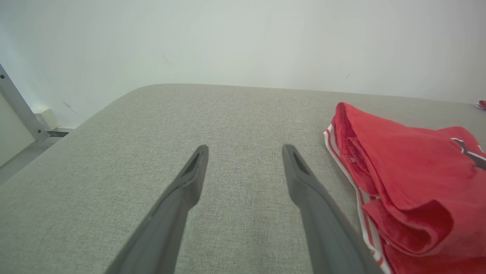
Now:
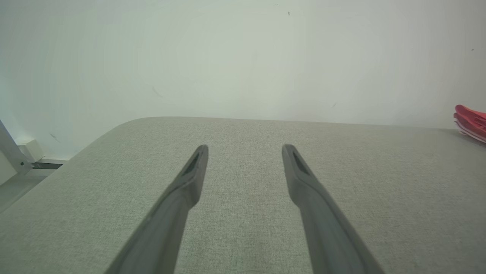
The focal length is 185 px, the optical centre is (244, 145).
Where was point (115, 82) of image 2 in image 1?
[126, 49]
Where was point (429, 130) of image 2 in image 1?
[446, 102]
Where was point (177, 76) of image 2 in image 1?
[188, 42]
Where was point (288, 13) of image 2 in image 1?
out of view
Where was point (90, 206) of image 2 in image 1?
[111, 155]
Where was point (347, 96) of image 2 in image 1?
[363, 66]
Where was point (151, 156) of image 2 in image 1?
[165, 115]
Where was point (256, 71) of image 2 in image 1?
[269, 37]
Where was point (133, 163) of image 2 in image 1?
[149, 121]
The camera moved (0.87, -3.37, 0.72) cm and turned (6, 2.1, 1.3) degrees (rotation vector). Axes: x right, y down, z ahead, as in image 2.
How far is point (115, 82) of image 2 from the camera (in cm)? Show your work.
Same point in image 1: (126, 49)
Lens distortion: small
Without the rotation = (126, 49) rotated by (-6, -2.1, -1.3) degrees = (120, 73)
Shift in y = 73 - 82 = -9 px, too small to triangulate
Depth: about 58.1 cm
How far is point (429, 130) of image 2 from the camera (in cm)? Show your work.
Same point in image 1: (446, 102)
Lens distortion: too large to triangulate
Depth: about 44.6 cm
